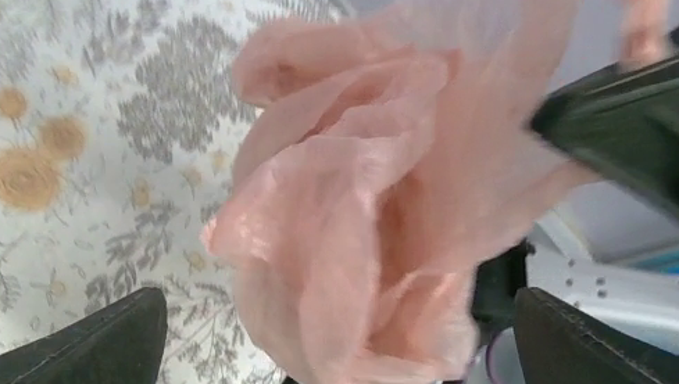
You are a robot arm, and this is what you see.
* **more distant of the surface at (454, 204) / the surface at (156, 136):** The surface at (156, 136)
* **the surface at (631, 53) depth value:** 6.9 in
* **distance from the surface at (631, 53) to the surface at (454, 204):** 2.8 in
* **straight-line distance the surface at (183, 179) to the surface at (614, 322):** 13.7 in
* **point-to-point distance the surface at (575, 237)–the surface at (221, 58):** 20.3 in
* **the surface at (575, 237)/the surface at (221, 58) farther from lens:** The surface at (575, 237)
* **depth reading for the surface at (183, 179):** 18.5 in
